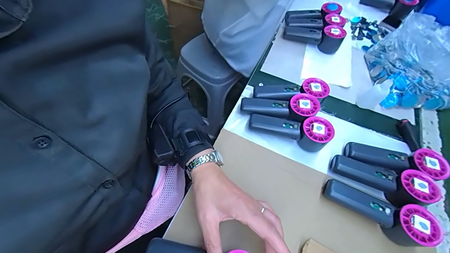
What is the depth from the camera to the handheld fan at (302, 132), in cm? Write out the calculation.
Edge pixels: (249, 128), (335, 131)
Real size parallel to the image plane ~ 17.1 cm
Apparent size = sqrt((335 - 249)**2 + (131 - 128)**2) = 86 px
Focal length ~ 200 px
Distance from the camera = focal length * real size / apparent size = 200 * 17.1 / 86 = 39.8 cm
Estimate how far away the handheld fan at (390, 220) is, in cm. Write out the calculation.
Edge pixels: (324, 196), (442, 233)
Real size parallel to the image plane ~ 20.3 cm
Apparent size = sqrt((442 - 324)**2 + (233 - 196)**2) = 124 px
Distance from the camera = focal length * real size / apparent size = 200 * 20.3 / 124 = 32.7 cm
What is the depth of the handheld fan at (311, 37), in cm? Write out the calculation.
Edge pixels: (282, 36), (345, 36)
Real size parallel to the image plane ~ 17.7 cm
Apparent size = 345 - 282 = 63 px
Distance from the camera = focal length * real size / apparent size = 200 * 17.7 / 63 = 56.2 cm
